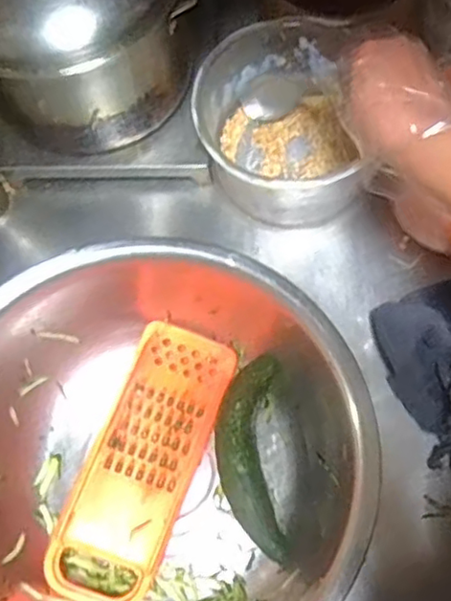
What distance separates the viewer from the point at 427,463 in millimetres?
526

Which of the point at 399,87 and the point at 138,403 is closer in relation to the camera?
the point at 399,87

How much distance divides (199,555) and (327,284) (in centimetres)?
27.8

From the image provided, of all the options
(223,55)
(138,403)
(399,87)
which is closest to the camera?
(399,87)

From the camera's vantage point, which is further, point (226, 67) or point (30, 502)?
point (226, 67)

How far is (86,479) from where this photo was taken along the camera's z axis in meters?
0.507

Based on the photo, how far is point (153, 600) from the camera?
50.8cm

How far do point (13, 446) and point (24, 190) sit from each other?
0.905 ft

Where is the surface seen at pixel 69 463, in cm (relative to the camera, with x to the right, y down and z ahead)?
(-14.0, 14.8, 55.5)

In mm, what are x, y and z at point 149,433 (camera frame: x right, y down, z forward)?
(-64, 114, 526)

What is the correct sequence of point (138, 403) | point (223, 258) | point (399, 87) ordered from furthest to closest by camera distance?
point (138, 403), point (223, 258), point (399, 87)

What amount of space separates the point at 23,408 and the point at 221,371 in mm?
177

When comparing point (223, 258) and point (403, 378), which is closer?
point (223, 258)

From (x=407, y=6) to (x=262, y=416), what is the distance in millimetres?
429

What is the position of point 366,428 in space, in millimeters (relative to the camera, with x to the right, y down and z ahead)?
(101, 92, 432)

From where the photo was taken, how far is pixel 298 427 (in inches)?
20.91

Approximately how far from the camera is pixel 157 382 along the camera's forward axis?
0.541 meters

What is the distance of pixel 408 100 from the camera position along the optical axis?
43.4cm

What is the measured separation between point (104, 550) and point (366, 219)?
15.19 inches

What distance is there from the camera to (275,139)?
65.2 cm

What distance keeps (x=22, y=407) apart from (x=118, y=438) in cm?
9.6

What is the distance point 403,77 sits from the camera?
1.446ft

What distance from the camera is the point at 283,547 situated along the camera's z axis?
0.489 metres
